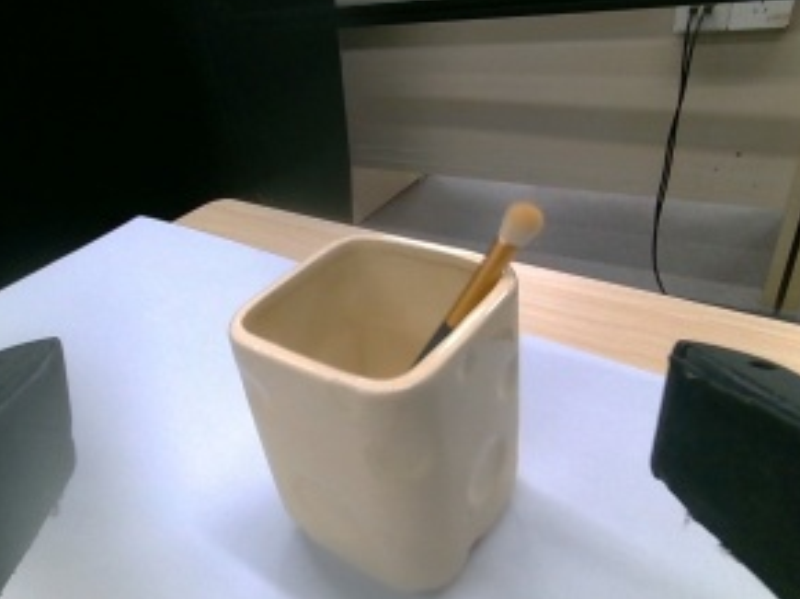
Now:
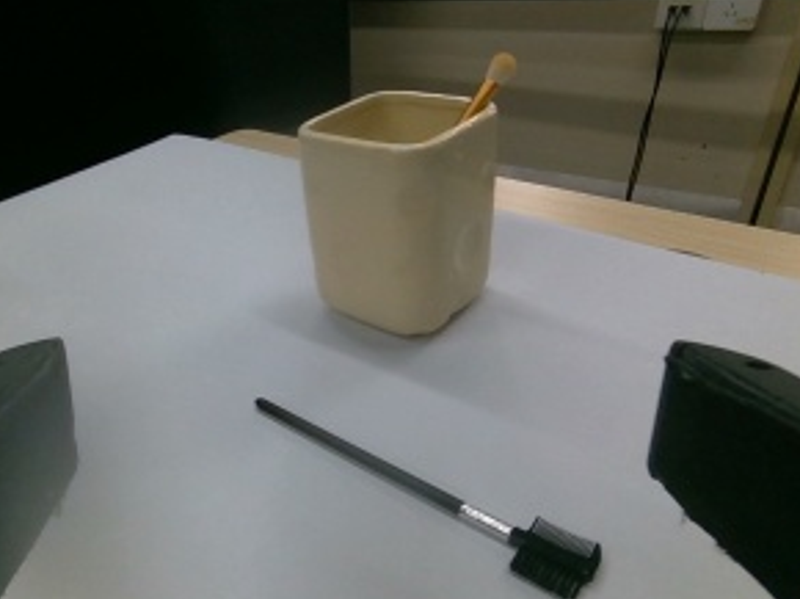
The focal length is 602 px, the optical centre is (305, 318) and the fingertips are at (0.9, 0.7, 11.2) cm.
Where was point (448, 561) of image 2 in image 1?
out of view
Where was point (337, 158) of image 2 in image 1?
[286, 384]
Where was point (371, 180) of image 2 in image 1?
[332, 420]
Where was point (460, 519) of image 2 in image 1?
out of view
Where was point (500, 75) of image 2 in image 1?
[520, 235]
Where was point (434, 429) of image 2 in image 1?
out of view
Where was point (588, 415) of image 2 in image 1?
out of view
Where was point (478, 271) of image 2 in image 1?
[502, 490]
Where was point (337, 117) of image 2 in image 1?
[290, 284]
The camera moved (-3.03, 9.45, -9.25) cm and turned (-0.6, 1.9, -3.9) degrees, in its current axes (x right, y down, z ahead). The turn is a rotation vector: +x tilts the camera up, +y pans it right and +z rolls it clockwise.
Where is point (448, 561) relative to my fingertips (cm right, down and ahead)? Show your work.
Same point in image 1: out of view, so can't triangulate
Estimated depth ≈ 21.8 cm
Right of the camera = (x - centre x) × depth / focal length = (448 - 305) × 21.8 / 602 = 5.2 cm
Down from the camera = (y - centre y) × depth / focal length = (561 - 318) × 21.8 / 602 = 8.8 cm
From the fingertips = (right, down, depth) - fingertips = (5.2, 8.8, 21.8) - (0.9, 0.7, 11.2) = (4.3, 8.1, 10.6) cm
Between the fingers? no
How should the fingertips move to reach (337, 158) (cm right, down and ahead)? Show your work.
Same point in image 1: (286, 384)
Lens distortion: small
With the camera's turn undone = (286, 384) rotated by (0.6, -1.9, 3.9) degrees = (262, 376)
Disparity in y = 376 - 158 = 218 px
Pixels from centre = 376 - 318 = 58 px
Depth = (focal length × move down - pixels from centre × move ahead) / disparity = (602 × 9.45 - 58 × (-9.25)) / 218 = (5688.9 - (-536.5)) / 218 = 6225.4 / 218 = 28.6 cm
Right of the camera = (x - centre x) × depth / focal length = (337 - 305) × 28.6 / 602 = 1.5 cm
Down from the camera = (y - centre y) × depth / focal length = (158 - 318) × 28.6 / 602 = -7.6 cm
From the fingertips = (right, down, depth) - fingertips = (1.5, -7.6, 28.6) - (0.9, 0.7, 11.2) = (0.6, -8.3, 17.4) cm
Between the fingers? no
